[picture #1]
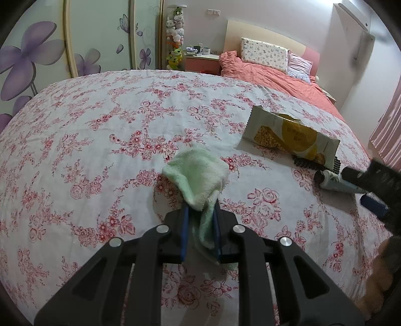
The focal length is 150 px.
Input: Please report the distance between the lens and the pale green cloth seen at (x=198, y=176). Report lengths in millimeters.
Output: 120 mm.
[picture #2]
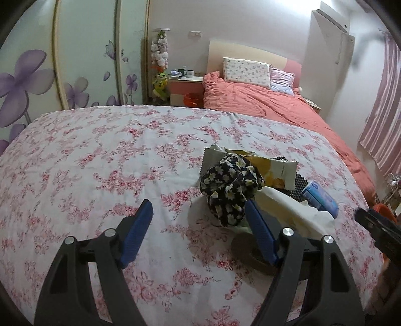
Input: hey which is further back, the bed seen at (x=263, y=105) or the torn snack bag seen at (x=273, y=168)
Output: The bed.
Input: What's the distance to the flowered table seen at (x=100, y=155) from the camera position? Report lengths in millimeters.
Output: 236 mm.
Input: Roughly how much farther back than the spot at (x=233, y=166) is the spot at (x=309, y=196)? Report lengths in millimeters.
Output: 26 mm.
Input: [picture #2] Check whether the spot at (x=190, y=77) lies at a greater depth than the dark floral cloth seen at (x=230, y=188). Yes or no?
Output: Yes.
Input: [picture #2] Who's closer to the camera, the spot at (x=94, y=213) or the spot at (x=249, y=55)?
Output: The spot at (x=94, y=213).
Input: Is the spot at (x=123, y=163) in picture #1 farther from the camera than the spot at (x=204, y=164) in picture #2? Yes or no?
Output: No.
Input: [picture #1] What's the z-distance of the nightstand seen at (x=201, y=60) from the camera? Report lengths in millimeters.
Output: 1577 mm.
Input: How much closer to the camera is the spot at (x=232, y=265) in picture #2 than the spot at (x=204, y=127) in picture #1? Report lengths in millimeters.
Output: 62 mm.
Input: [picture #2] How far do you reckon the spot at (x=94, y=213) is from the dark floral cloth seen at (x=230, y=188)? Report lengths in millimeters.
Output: 172 mm.
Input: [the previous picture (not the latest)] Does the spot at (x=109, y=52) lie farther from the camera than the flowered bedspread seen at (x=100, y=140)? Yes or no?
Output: Yes.
